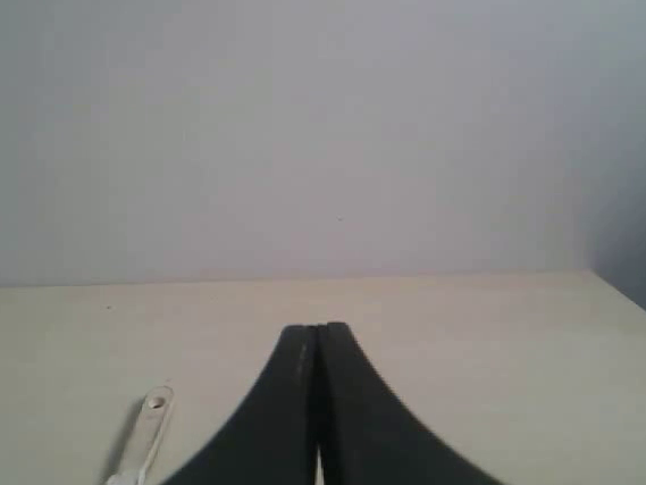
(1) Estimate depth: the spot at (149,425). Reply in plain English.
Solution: It's about 0.450 m away.
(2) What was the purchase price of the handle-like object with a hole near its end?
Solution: The price of that object cannot be determined from the photo.
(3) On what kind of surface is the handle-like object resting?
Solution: It is resting on a flat, light-coloured surface that resembles a tabletop.
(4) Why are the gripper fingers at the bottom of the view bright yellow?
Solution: They are dark, not bright yellow.
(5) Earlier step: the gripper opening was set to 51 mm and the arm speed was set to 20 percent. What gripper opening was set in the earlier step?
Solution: 51 mm
